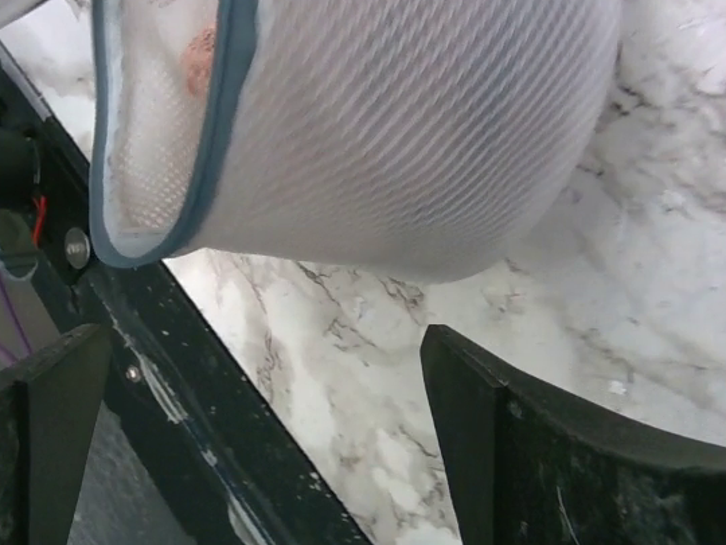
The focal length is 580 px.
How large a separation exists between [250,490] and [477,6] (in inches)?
11.99

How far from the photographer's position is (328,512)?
32.3 cm

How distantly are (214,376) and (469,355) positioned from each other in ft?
0.869

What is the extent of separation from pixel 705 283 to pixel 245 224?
172mm

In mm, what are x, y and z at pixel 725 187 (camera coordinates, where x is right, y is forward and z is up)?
(124, 217, 29)

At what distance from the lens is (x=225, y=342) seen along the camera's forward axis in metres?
0.346

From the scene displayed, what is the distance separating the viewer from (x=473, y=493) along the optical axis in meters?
0.114

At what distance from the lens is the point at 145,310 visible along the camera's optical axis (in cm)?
38.1

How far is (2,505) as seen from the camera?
0.086 metres

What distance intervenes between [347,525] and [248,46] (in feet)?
0.908

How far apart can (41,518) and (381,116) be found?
10.8cm

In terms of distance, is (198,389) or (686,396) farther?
(198,389)

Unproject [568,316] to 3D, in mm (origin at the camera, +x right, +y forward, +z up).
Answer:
(82, 248, -18)

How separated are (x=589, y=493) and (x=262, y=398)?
0.928 ft

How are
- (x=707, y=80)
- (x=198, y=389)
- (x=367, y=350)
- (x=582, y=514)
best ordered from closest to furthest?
(x=582, y=514) < (x=707, y=80) < (x=367, y=350) < (x=198, y=389)

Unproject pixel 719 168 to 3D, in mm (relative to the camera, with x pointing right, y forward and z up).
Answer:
(122, 217, 36)

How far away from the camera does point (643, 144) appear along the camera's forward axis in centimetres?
22.7

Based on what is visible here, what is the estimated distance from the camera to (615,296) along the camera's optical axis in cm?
23.8

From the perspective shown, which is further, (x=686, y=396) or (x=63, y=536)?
(x=686, y=396)

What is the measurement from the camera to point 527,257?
0.830 feet

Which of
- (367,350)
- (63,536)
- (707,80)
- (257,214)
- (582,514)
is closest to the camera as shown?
(582,514)

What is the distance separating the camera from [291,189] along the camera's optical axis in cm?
13.7
